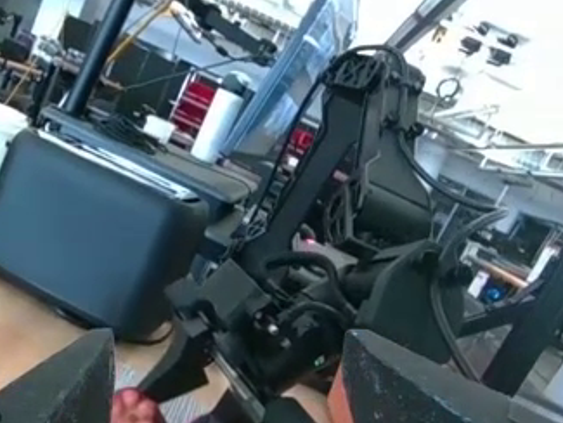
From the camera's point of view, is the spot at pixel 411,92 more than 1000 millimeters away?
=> no
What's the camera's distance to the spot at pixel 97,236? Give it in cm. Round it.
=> roughly 59 centimeters
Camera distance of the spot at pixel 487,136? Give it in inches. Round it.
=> roughly 203 inches
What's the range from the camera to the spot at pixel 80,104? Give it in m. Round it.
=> roughly 1.24 meters
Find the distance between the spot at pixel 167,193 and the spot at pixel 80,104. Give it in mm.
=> roughly 751 millimeters
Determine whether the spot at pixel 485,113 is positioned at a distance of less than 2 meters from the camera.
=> no
